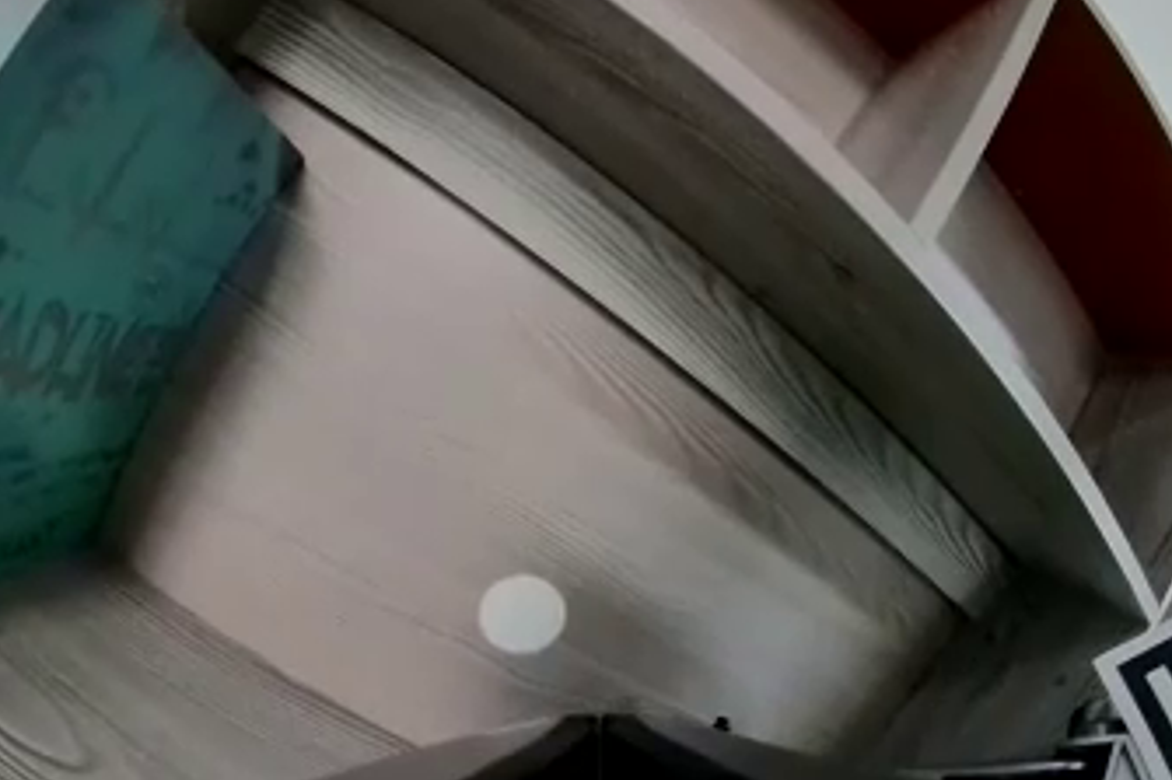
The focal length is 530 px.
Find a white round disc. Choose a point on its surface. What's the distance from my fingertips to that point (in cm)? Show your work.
Where the fingertips would meet: at (632, 712), depth ≈ 11.0 cm
White round disc: at (523, 613), depth ≈ 29.5 cm
Ahead = object depth − fingertip depth = 29.5 − 11.0 = 18.5 cm
Right of the fingertips ≈ -5.0 cm
Down from the fingertips ≈ 2.9 cm
Straight-line distance = √(ahead² + right² + down²) = √(18.5² + (-5.0)² + 2.9²) = 19.4 cm
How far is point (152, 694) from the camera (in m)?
0.199
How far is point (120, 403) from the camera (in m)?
0.208
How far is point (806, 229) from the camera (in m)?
0.176
